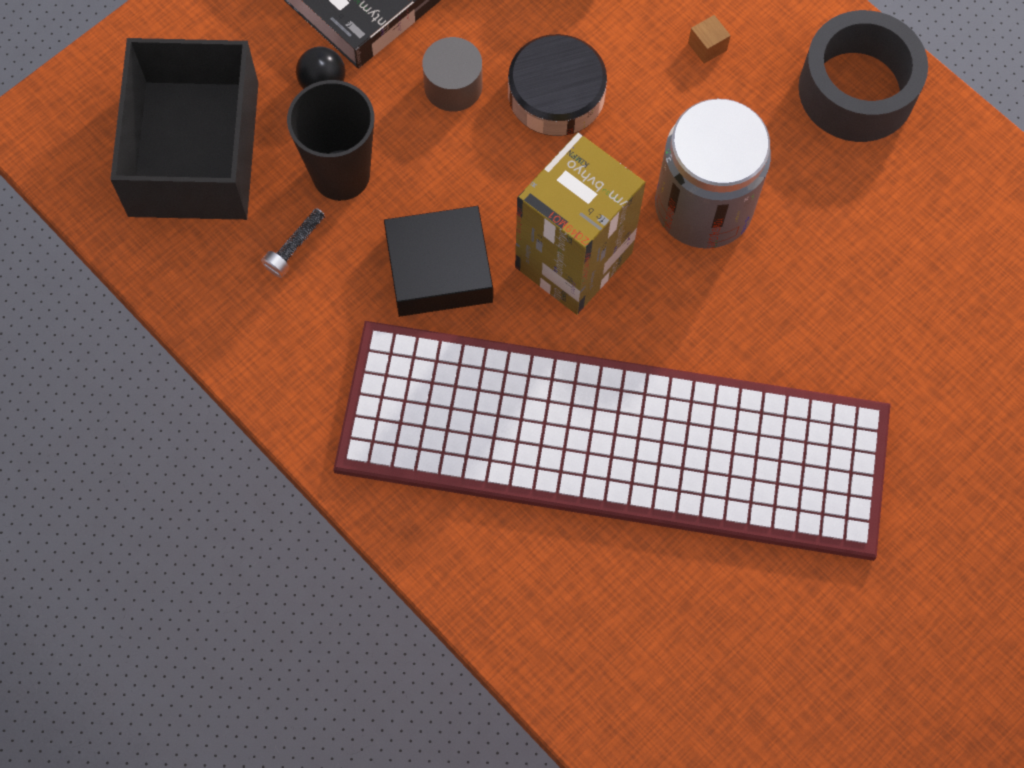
**Please give distance of the keyboard at (616, 440) from the can at (557, 84). I need it in m.**
0.32

**I'm trying to figure out how much farther back point (75, 716) is than the can at (557, 84). Any idea? I need it in m.**
0.63

**Range to the jar at (712, 173)? I need it in m.**
1.29

**Give the depth of point (209, 576) relative to the camera. I need it in m.**
2.11

